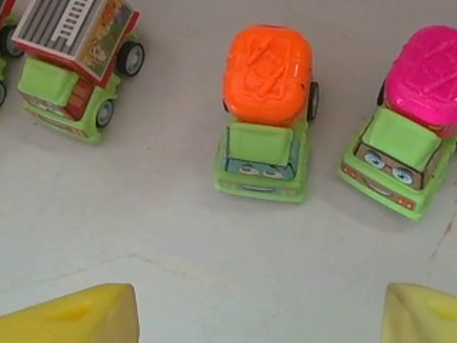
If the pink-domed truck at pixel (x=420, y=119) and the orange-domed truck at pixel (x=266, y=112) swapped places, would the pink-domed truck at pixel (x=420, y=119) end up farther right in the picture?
No.
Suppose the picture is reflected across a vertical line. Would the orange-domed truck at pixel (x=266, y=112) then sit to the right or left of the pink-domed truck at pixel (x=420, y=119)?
Right.
